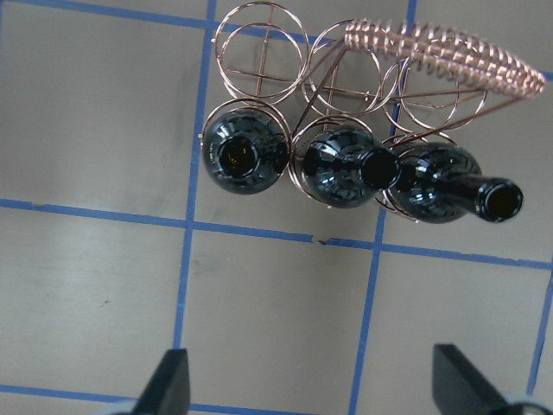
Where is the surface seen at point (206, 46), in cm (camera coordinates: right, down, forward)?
(-8.5, -19.0, 47.5)

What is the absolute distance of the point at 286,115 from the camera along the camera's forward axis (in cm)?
48.7

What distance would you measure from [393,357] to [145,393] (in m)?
0.479

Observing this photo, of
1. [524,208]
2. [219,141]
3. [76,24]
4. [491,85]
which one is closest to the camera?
[491,85]

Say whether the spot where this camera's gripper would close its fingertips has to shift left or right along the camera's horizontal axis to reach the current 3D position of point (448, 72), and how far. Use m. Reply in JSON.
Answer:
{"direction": "right", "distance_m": 0.061}

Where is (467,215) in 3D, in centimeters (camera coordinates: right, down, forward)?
(24.1, 1.0, 51.2)

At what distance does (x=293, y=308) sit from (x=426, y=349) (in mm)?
186

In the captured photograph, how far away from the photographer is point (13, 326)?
0.502 meters

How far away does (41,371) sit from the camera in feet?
1.675

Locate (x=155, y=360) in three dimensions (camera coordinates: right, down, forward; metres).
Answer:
(-0.158, 0.196, 0.515)

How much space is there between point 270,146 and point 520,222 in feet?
1.245

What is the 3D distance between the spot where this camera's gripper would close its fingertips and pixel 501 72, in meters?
0.143

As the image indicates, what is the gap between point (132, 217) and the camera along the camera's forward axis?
0.494 m

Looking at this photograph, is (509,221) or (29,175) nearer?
(29,175)

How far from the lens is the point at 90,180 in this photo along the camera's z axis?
48.6 cm

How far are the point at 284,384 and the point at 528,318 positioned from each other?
1.098ft

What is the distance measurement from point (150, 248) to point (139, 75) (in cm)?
20.8

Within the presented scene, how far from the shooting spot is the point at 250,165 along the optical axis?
24.0 centimetres

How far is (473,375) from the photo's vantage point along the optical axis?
4.72 inches

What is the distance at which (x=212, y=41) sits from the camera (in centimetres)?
47.4

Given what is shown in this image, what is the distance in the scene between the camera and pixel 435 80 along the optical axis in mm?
490

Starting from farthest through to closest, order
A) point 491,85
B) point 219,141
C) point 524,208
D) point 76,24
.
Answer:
point 524,208 > point 76,24 > point 219,141 > point 491,85

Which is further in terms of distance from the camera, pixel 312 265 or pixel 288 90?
pixel 312 265

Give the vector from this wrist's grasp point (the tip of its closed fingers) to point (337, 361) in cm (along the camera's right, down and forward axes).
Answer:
(6.6, 14.4, 36.6)

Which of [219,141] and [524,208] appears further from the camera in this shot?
[524,208]

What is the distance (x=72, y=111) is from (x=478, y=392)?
0.501m

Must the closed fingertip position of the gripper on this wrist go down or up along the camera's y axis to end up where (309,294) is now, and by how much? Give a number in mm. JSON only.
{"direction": "down", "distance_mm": 53}
